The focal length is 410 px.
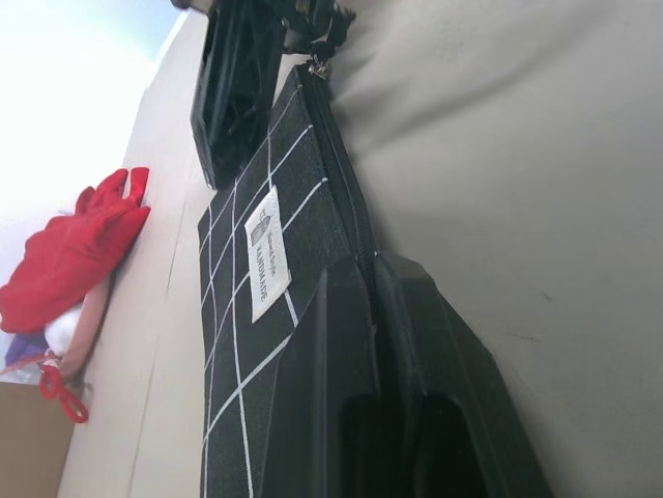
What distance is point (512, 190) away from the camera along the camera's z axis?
4.39 inches

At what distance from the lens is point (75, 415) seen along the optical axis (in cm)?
42.4

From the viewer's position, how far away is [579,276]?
9.1 centimetres

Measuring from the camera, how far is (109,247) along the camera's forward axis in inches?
16.98

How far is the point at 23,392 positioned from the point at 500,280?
0.497m

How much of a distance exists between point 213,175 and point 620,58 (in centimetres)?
16.0

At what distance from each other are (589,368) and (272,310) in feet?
0.305

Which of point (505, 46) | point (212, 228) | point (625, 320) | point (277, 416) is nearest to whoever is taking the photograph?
point (277, 416)

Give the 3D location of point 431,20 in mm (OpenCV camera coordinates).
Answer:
(41, -92, 165)

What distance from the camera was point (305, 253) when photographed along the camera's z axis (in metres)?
0.133

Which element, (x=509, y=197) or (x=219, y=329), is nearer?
(x=509, y=197)

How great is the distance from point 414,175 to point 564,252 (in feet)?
0.193

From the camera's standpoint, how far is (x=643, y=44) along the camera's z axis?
9.9cm

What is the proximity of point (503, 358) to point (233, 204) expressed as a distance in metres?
0.149

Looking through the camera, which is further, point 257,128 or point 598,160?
point 257,128

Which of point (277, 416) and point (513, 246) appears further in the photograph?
point (513, 246)

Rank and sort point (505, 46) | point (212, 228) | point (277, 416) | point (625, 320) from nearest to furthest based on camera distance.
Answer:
point (277, 416), point (625, 320), point (505, 46), point (212, 228)

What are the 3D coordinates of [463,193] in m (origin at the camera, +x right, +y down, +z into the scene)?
(0.040, -0.016, 0.123)

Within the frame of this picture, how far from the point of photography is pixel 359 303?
7.1 cm

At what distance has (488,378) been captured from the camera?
0.209 feet

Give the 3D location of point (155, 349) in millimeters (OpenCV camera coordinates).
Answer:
(-138, 81, 320)

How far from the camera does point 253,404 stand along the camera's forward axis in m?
0.132

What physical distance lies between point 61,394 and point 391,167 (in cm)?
45.5
